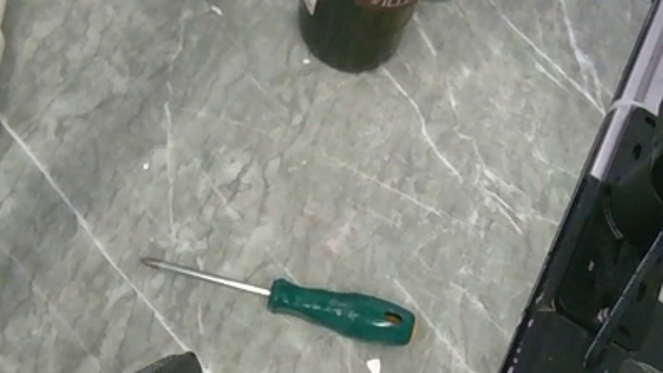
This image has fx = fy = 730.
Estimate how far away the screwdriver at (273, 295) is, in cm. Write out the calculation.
Actual size ≈ 16.0 cm
Edges: (140, 262), (413, 330)
Apparent size = √((413 - 140)² + (330 - 262)²) = 281 px
Distance = focal length · actual size / apparent size = 730 · 16.0 / 281 = 41.6 cm
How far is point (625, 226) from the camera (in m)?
0.507
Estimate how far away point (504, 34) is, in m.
0.567
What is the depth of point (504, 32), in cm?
56.7
